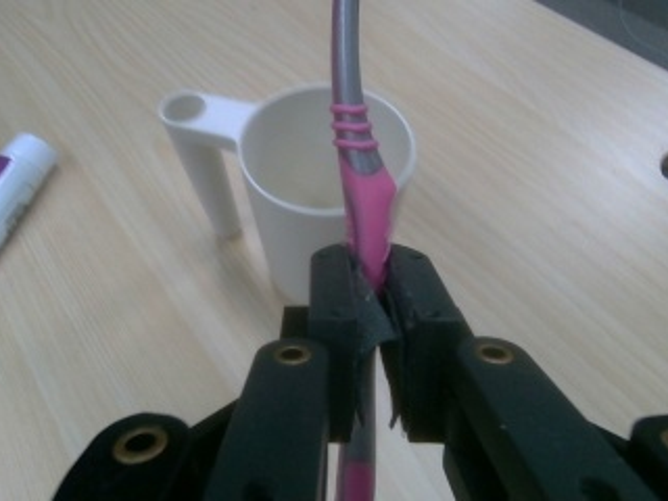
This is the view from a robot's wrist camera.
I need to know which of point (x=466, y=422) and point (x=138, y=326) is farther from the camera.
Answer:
point (x=138, y=326)
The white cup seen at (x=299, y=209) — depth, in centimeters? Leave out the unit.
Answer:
17.8
